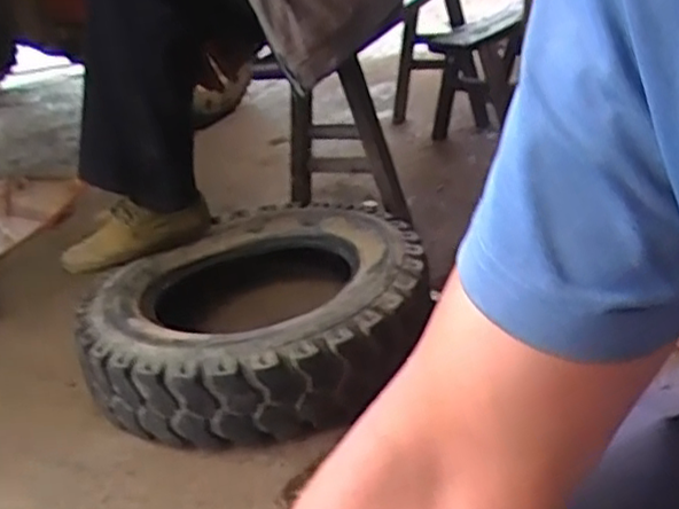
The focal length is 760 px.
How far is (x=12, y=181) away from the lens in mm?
2089

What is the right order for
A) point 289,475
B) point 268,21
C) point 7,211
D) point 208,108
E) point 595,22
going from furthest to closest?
point 208,108, point 7,211, point 268,21, point 289,475, point 595,22

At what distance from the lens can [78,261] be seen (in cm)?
124.1

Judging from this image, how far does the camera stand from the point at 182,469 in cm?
97.1

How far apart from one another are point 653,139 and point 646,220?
27mm

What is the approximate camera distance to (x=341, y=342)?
3.087 ft

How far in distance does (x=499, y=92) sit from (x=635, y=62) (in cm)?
198.0

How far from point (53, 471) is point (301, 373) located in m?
0.363

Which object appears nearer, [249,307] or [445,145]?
[249,307]

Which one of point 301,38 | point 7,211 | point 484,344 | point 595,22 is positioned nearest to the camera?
point 595,22

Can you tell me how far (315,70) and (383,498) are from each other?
3.229 ft

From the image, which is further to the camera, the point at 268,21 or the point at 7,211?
the point at 7,211

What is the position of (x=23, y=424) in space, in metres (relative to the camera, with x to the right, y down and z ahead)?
(-0.447, 0.241, 1.089)

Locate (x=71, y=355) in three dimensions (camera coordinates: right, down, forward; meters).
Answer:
(-0.451, 0.171, 1.291)

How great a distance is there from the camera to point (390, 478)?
309 mm

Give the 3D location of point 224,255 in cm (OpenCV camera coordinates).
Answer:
(-19.9, 0.1, 131.4)

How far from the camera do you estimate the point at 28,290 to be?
1.472m

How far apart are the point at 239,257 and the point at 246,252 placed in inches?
0.87

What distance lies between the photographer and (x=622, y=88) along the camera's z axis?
0.758 ft

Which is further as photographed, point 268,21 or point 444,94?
point 444,94

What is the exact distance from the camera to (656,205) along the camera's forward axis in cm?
23.8

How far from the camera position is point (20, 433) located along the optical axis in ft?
3.486

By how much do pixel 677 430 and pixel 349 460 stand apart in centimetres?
18.5
